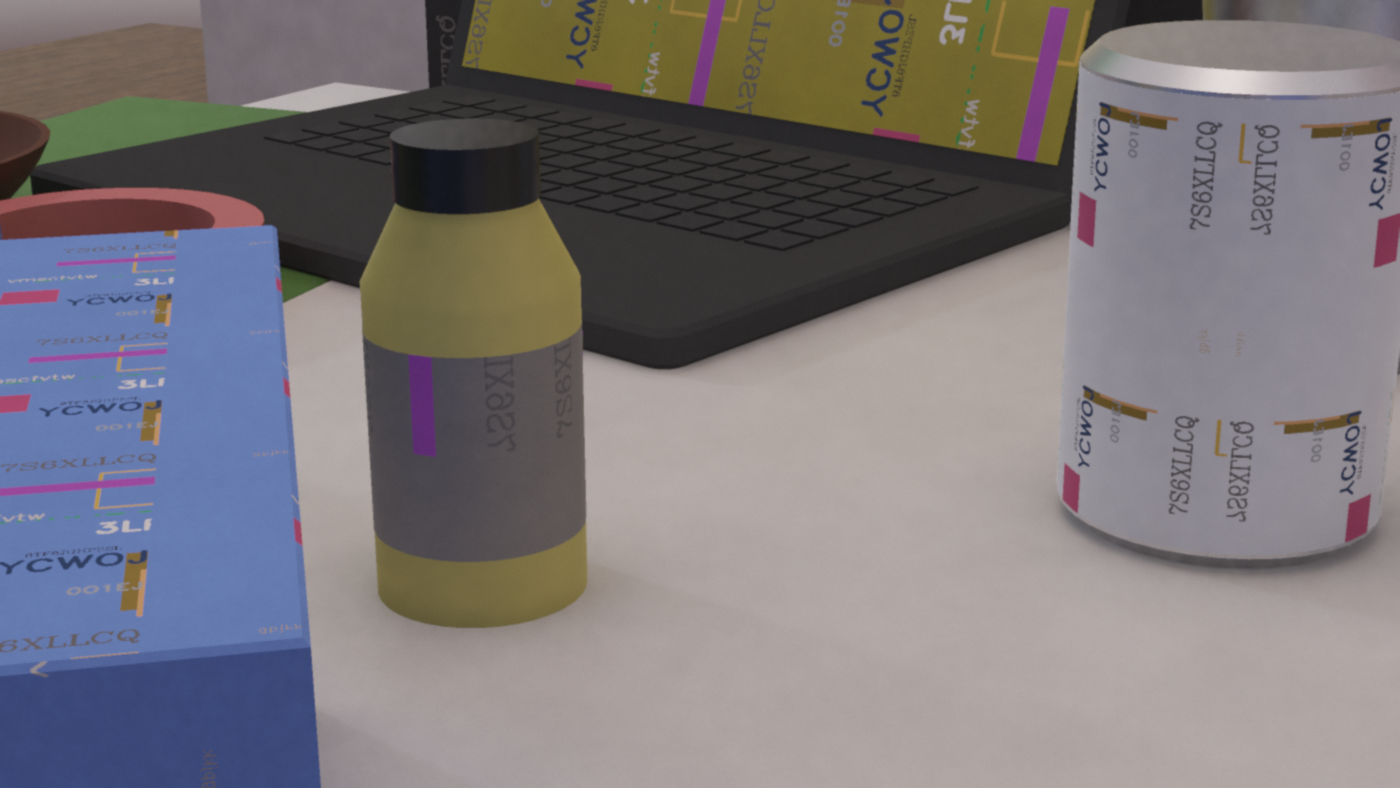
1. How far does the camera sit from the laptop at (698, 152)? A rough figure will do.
81 cm
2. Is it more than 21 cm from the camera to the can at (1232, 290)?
yes
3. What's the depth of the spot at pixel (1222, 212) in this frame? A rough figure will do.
44 cm
